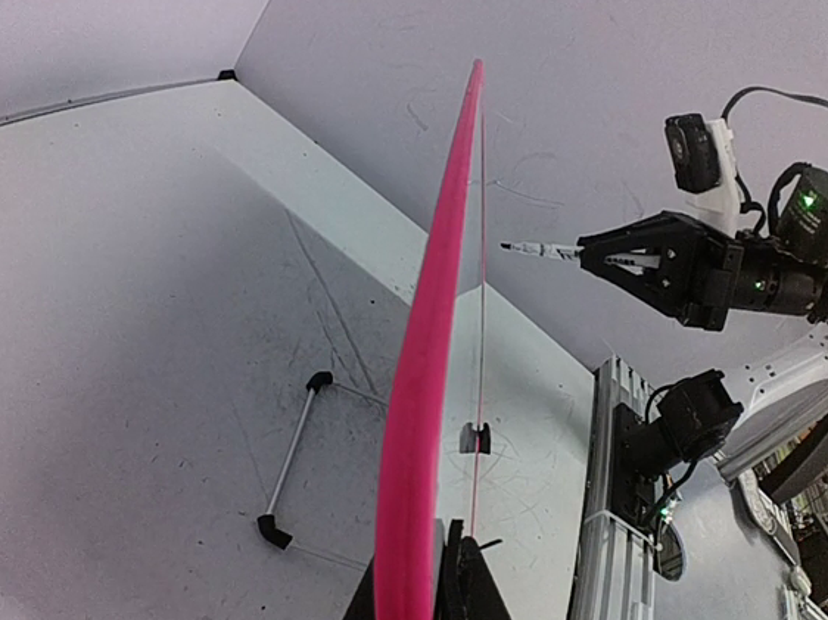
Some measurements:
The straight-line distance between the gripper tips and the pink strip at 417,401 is 5.3 cm.
